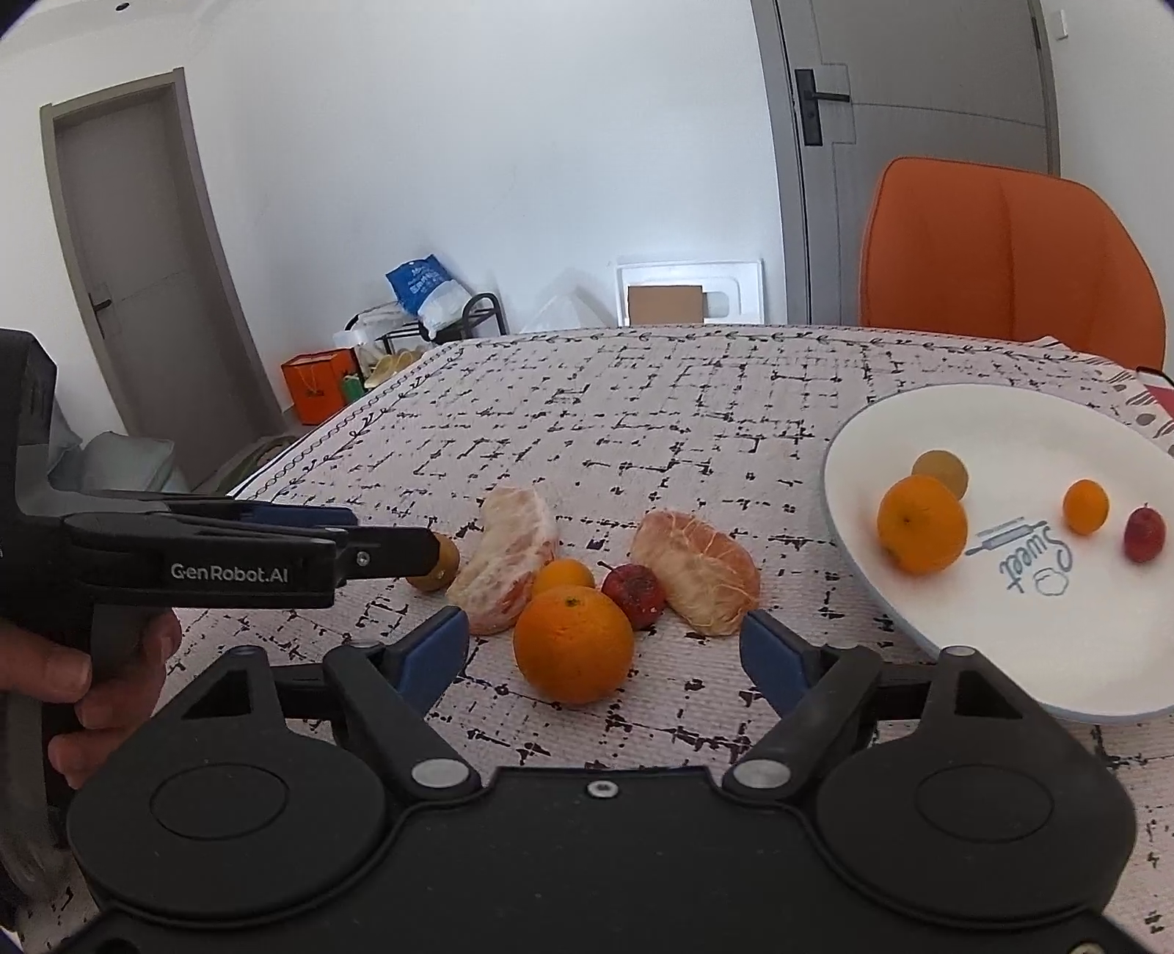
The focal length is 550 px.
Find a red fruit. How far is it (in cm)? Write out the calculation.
Location: (633, 588)
Endpoints: (615, 568), (658, 618)
Span in the image = √((658 - 615)² + (618 - 568)²) = 66 px
Actual span ≈ 2.5 cm
Distance from the camera = focal length × actual span / span in the image = 550 × 2.5 / 66 = 20.8 cm
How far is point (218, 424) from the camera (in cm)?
219.3
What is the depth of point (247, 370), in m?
2.271
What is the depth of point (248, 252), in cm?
209.5
